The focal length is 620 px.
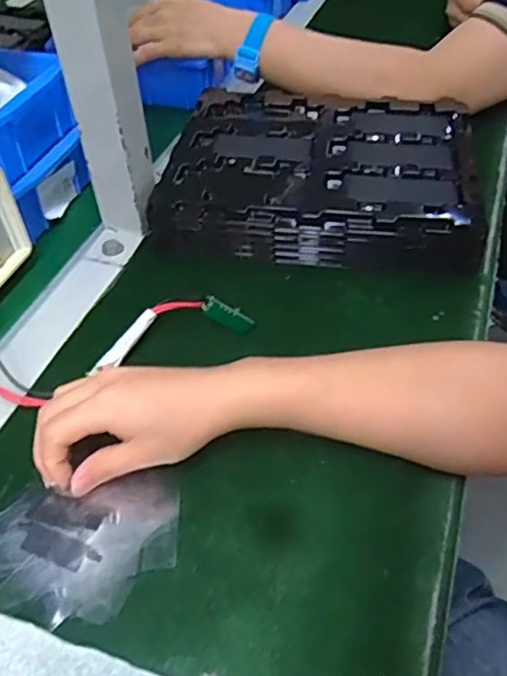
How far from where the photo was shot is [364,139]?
57.2 centimetres

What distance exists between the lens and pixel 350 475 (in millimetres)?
384

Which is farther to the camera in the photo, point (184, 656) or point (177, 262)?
point (177, 262)

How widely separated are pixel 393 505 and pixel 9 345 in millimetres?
301

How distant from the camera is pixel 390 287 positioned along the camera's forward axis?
49.0cm

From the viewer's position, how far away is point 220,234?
50.6 centimetres

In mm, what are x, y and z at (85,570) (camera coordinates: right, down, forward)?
(-95, 132, 357)

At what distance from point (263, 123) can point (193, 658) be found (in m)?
0.468

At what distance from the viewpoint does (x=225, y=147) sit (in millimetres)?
564

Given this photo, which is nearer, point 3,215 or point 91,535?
point 91,535

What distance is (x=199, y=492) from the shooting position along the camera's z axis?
1.263 feet

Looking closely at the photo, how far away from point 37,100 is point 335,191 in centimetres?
26.2

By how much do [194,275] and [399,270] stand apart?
166 millimetres

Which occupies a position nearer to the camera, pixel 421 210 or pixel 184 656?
pixel 184 656

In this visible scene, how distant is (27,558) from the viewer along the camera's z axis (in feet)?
1.191

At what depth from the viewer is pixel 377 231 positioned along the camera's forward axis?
488 millimetres

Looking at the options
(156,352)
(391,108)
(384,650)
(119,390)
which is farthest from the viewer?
(391,108)

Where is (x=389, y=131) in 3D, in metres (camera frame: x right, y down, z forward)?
(0.131, -0.199, 0.582)

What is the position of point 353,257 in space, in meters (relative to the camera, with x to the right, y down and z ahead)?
(0.081, -0.065, 0.493)

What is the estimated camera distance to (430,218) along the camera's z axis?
0.476 meters

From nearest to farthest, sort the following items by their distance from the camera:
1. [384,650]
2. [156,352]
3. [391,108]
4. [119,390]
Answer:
1. [384,650]
2. [119,390]
3. [156,352]
4. [391,108]

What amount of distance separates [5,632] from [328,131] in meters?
0.478

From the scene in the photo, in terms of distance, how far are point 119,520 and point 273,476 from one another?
0.316 ft
